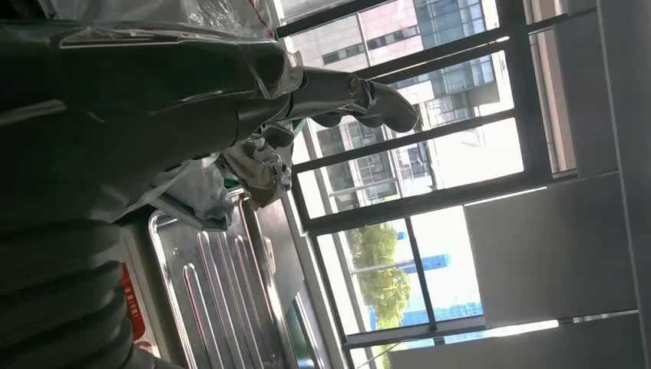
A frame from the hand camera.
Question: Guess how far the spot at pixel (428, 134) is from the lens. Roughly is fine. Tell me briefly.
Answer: I'd say 2.5 m.

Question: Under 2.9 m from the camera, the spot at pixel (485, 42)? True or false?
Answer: true

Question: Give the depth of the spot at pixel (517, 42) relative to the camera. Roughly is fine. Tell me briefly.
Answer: That's 2.1 m.

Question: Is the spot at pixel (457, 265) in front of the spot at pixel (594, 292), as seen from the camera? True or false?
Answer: false

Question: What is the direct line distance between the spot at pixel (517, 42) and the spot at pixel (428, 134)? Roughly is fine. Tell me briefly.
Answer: Around 0.8 m, point to point.

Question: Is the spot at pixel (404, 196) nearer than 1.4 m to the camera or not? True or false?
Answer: false

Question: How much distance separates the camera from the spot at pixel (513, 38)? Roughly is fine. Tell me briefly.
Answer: 2.1 m from the camera.

